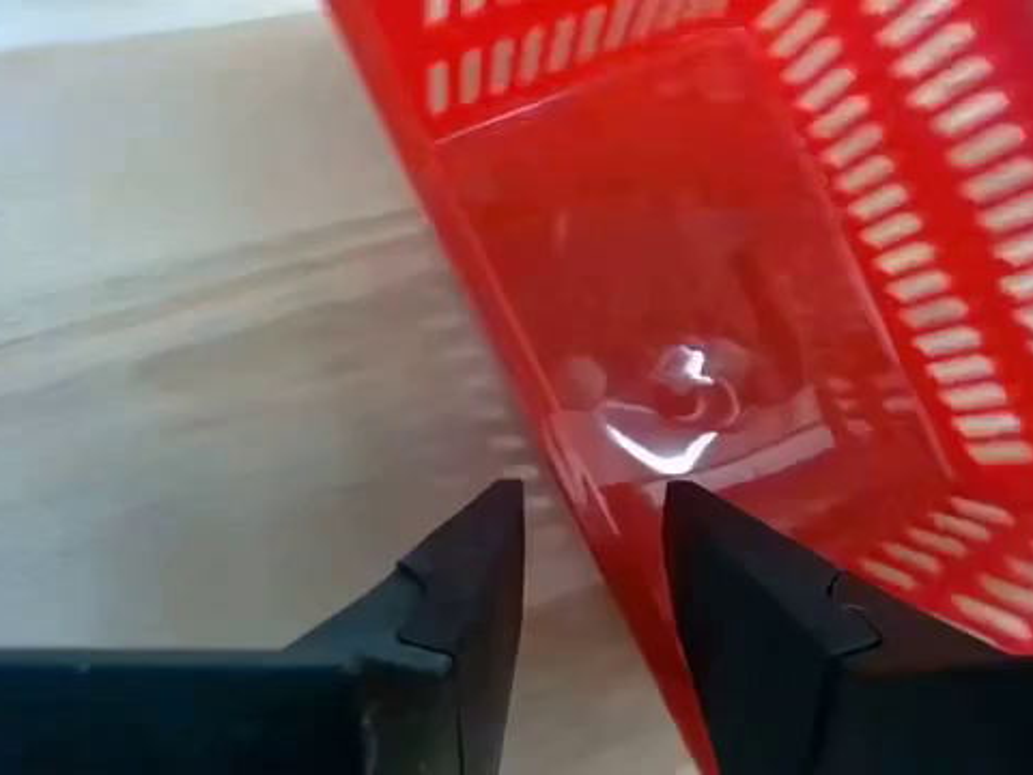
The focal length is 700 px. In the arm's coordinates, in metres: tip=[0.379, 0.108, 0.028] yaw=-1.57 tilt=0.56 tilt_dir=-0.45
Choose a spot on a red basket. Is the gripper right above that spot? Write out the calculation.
Red basket: at (836, 308)
Spot straight below the gripper: (539, 509)
Error right in the image: about 0.074 m
Error up in the image: about 0.048 m
Image right, in the arm's axes = (cos(yaw), sin(yaw)) = (cos(-1.57), sin(-1.57)) = (0.001, -1.000)
Image up, in the arm's axes = (-sin(yaw), cos(yaw)) = (1.000, 0.001)
Move = error right * image right + error up * image up = 0.074 * (0.001, -1.000) + 0.048 * (1.000, 0.001) = (0.048, -0.074) m
Target = tip + move = (0.379, 0.108) + (0.048, -0.074) = (0.427, 0.034) m
Length of the move = sqrt(0.048^2 + (-0.074)^2) = 0.088 m
Lined up (within 0.02 m)? 0.088 >= 0.02, so no
